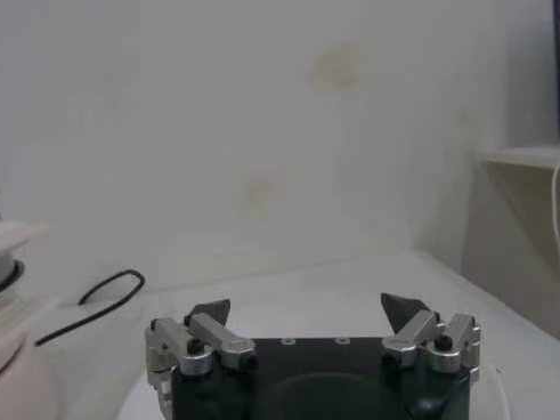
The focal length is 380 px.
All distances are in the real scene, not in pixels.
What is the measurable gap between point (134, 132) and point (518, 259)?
0.72 m

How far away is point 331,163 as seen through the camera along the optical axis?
0.62 metres

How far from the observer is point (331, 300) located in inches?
20.25

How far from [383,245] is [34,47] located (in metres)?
0.63

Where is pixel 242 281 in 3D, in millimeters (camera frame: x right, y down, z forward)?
(-62, 119, 626)

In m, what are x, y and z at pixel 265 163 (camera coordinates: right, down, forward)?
(-0.024, -0.075, 0.614)

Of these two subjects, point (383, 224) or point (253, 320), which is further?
point (383, 224)

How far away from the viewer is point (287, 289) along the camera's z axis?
1.869 ft

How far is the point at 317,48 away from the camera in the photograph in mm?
588

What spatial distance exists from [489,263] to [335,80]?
1.444 feet

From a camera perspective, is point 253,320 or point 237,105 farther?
point 237,105

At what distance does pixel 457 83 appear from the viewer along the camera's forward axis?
2.039ft

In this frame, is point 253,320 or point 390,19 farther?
point 390,19

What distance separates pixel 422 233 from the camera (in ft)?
2.18

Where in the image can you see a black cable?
[104, 312]

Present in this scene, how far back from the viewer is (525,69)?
630 mm

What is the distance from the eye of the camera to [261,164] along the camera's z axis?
0.61 meters

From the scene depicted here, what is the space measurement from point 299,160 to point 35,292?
48.5 cm
